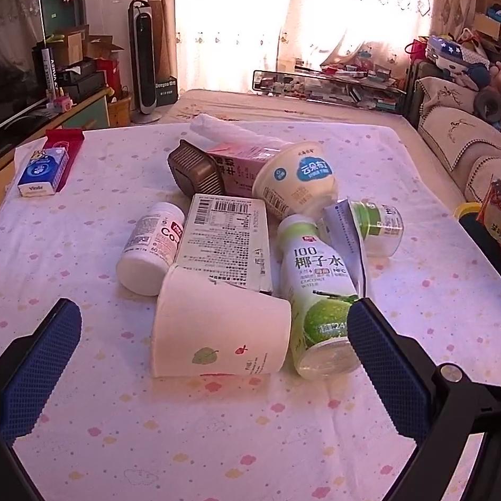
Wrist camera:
[request] If a vertical line is drawn on the image halfway between the paper cup at (220, 331) and the tissue pack at (44, 174), is the paper cup at (220, 331) to its left or right?
[reply] Right.
[request] Which way, left or right in the image, would the paper cup at (220, 331) be shoved if the tissue pack at (44, 174) were pushed straight into it?
[reply] Right.
[request] If this image loads line by line from the top down, which of the paper cup at (220, 331) or the white pill bottle at (152, 247) appears on screen first?
[reply] The white pill bottle.
